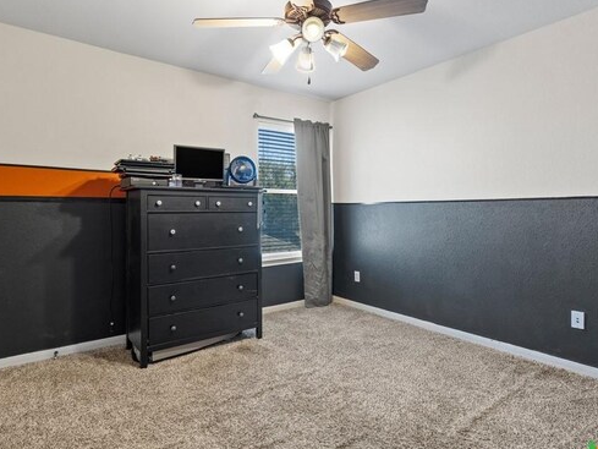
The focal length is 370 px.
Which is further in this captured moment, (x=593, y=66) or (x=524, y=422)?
(x=593, y=66)

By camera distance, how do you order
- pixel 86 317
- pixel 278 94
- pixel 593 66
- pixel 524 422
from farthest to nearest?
pixel 278 94
pixel 86 317
pixel 593 66
pixel 524 422

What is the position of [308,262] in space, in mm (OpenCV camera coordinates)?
(106, 415, 4050)

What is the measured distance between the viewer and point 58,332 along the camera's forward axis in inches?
107

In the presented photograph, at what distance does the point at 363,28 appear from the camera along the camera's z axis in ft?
8.43

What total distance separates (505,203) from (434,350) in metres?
1.25

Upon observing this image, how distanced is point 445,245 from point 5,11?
3.66 m

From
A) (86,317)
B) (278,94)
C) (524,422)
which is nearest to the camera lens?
(524,422)

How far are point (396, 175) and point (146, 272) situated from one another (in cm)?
245

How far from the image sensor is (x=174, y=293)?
8.67ft

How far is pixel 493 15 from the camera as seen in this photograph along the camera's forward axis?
2402 mm

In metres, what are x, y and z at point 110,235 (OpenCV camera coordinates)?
(-1.50, 0.09, 2.91)

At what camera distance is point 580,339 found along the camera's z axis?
96.6 inches

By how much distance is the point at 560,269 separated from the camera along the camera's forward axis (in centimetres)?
253

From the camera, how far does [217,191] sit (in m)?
2.85

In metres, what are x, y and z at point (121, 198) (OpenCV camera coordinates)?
(-1.44, -0.21, 2.95)

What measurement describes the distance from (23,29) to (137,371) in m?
2.52

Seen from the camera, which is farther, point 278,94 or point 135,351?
point 278,94

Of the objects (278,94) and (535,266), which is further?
(278,94)

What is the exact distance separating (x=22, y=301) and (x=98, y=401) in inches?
42.1

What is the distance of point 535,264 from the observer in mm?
2659

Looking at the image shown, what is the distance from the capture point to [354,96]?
4039 mm

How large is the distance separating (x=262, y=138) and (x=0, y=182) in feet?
7.44
